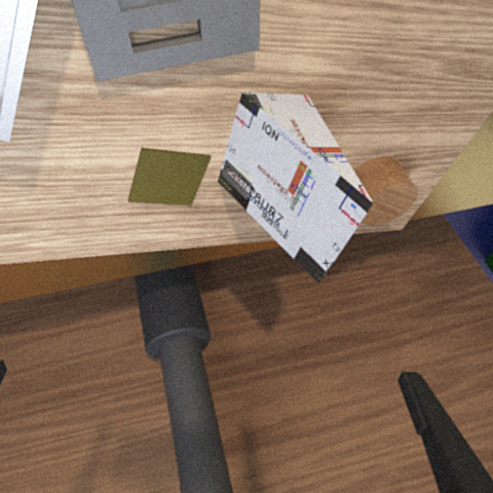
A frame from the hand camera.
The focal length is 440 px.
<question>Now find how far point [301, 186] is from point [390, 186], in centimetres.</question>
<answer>12.5 cm</answer>
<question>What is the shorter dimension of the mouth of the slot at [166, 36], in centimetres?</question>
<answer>1.3 cm</answer>
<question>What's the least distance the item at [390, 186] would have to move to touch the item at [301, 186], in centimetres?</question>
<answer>7.8 cm</answer>
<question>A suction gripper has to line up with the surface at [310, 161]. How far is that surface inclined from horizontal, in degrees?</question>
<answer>65°</answer>
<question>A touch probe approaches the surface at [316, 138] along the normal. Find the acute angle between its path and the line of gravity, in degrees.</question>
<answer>90°</answer>
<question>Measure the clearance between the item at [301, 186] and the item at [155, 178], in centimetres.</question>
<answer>1.2 cm</answer>
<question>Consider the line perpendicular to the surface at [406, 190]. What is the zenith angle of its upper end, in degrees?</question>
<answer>0°</answer>
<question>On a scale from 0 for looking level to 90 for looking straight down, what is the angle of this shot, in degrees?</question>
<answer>34°</answer>
